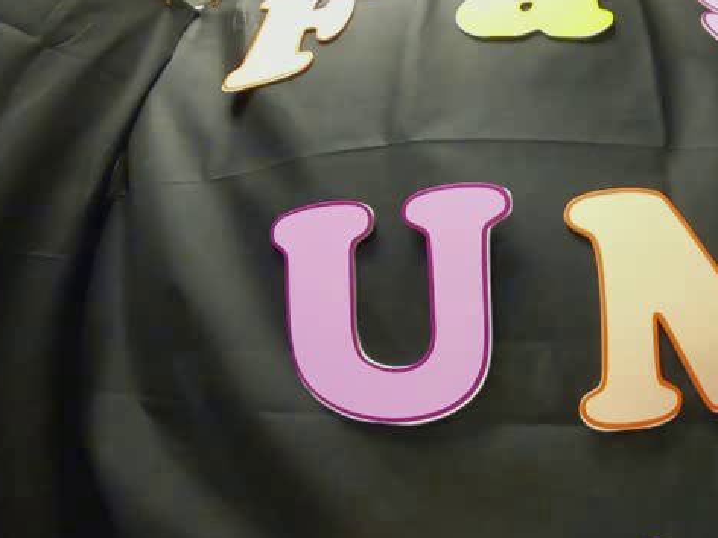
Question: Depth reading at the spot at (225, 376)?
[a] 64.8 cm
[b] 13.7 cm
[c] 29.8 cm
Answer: [a] 64.8 cm

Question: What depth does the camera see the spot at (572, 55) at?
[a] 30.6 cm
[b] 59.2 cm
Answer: [b] 59.2 cm

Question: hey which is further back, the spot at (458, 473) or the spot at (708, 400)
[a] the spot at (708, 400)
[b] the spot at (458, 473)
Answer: [b] the spot at (458, 473)

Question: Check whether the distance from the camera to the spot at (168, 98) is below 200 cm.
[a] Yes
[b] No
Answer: [a] Yes

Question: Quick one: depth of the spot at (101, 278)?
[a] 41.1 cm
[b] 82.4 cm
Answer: [b] 82.4 cm

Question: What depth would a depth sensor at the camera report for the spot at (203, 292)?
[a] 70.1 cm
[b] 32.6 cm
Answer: [a] 70.1 cm

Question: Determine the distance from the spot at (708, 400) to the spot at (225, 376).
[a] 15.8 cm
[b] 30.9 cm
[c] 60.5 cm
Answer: [c] 60.5 cm

